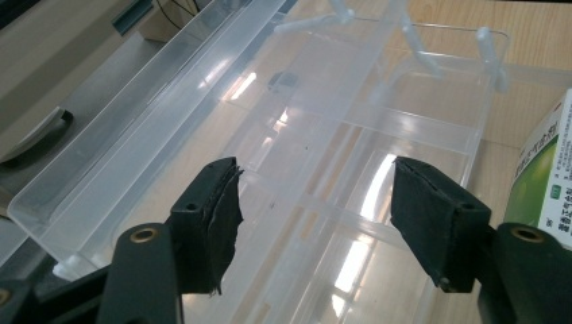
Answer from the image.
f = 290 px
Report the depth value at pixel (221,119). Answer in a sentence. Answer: The range from the camera to pixel (221,119) is 0.454 metres.
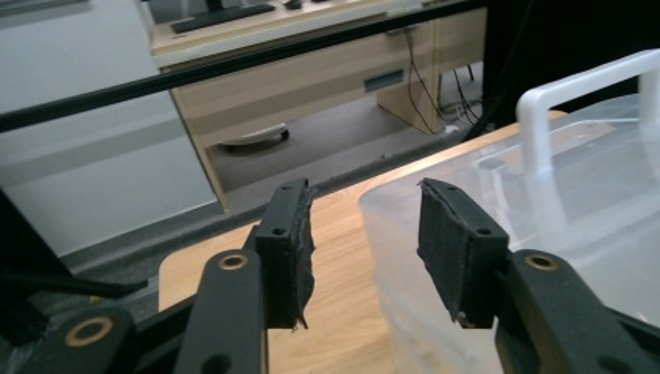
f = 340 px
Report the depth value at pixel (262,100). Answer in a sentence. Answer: The range from the camera to pixel (262,100) is 1.418 metres.
